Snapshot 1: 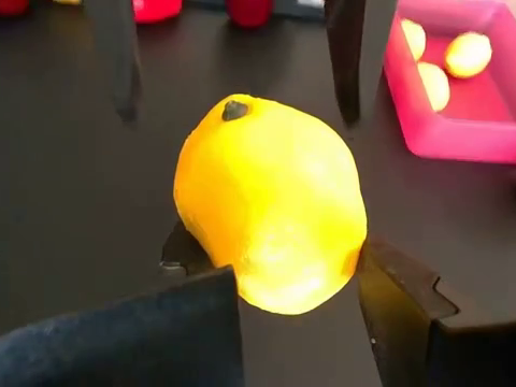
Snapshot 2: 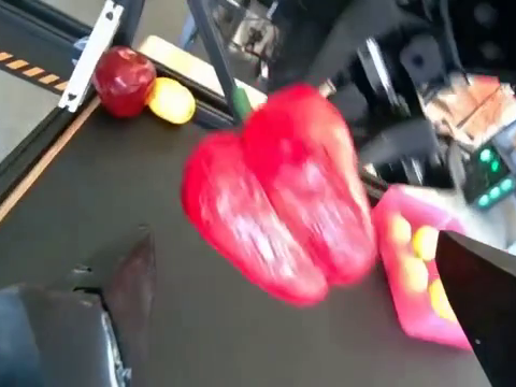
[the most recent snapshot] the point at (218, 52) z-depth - 51.5 cm
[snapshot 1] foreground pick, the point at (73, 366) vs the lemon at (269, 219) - The point at (73, 366)
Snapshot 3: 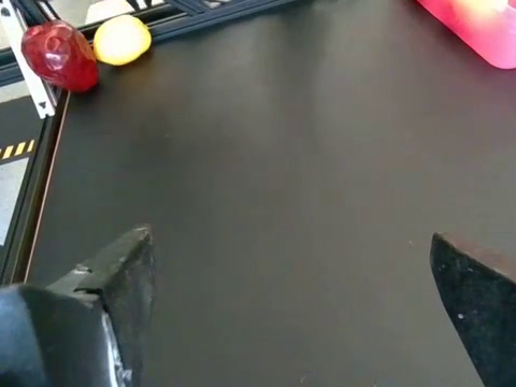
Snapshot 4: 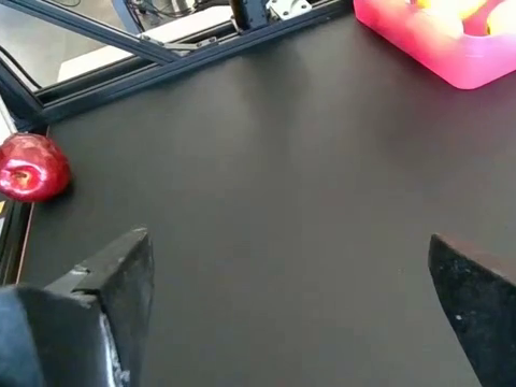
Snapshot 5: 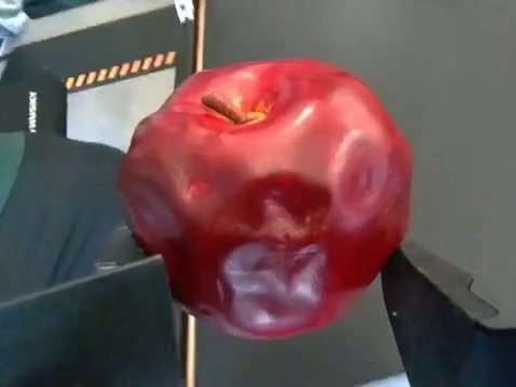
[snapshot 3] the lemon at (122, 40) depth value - 47.8 cm
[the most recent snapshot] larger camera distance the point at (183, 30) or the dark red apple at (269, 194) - The point at (183, 30)
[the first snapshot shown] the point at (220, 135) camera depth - 9.5 cm
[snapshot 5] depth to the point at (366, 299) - 25.4 cm
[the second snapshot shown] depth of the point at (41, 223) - 35.0 cm
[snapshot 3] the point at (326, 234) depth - 28.9 cm
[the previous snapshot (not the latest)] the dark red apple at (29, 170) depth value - 39.2 cm
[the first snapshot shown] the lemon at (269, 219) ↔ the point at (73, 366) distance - 4.9 cm
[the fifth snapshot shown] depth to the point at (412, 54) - 36.0 cm
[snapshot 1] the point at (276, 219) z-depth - 8.4 cm
